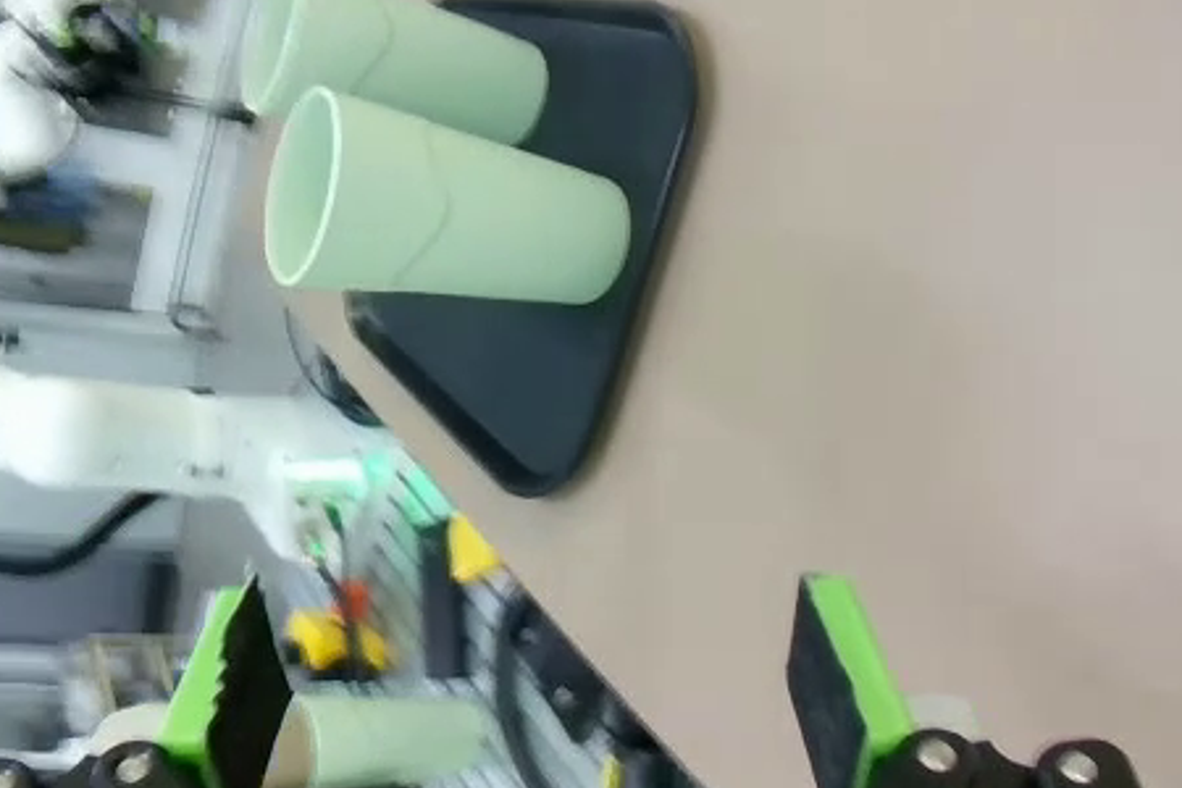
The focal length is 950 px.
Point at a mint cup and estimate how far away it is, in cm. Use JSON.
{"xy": [384, 200], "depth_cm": 37.8}
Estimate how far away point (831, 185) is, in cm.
35.8
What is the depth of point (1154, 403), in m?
0.240
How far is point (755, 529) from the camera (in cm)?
37.4
